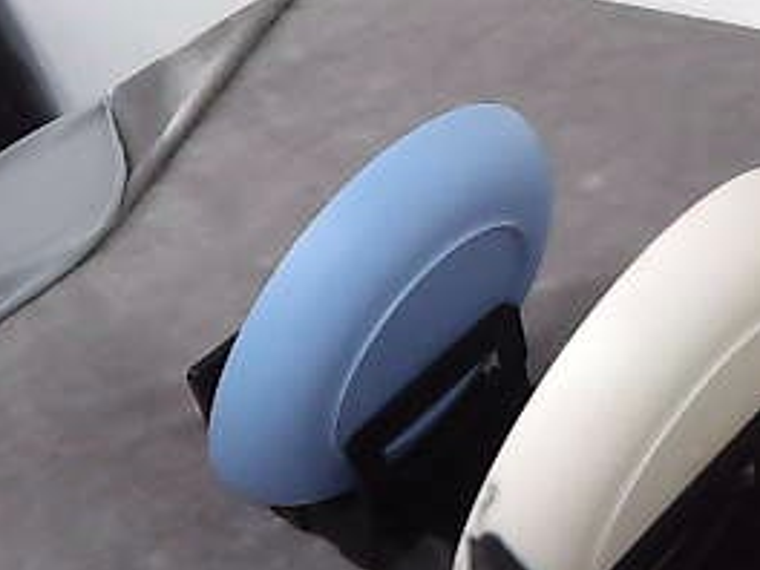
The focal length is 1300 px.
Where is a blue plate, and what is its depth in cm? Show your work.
Location: (436, 231)
Edge pixels: (219, 476), (531, 133)
Apparent span = sqrt((531 - 219)^2 + (476 - 133)^2) = 464 px
Real span: about 18.6 cm
Depth = focal length * real span / apparent span = 1300 * 18.6 / 464 = 52.1 cm
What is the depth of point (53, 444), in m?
0.70
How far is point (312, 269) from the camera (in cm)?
46.3
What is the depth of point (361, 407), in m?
0.52
